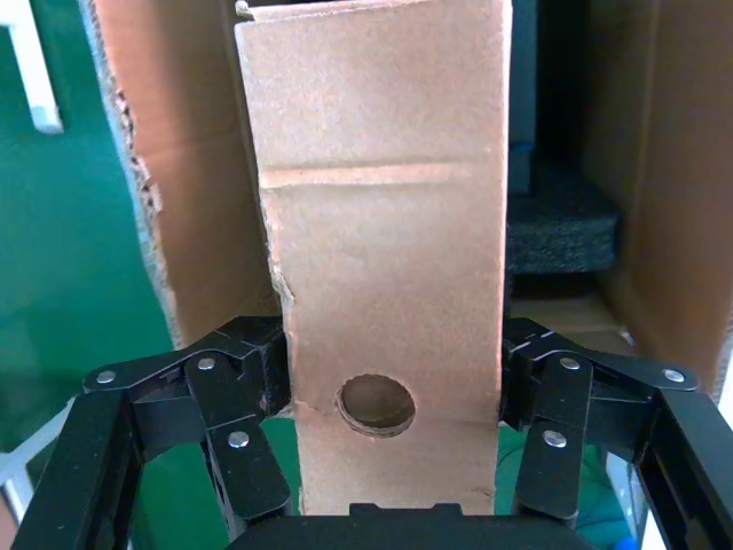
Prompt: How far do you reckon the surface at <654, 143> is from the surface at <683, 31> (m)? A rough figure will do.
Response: 0.07 metres.

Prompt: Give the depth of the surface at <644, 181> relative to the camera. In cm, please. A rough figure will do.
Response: 35 centimetres.

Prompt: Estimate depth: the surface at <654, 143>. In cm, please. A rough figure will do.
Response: 33 centimetres.

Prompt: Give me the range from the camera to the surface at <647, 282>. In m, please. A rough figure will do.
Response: 0.35 metres.

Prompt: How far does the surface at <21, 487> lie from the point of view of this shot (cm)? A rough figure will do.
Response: 103 centimetres.

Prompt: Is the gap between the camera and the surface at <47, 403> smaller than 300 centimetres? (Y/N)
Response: Y.

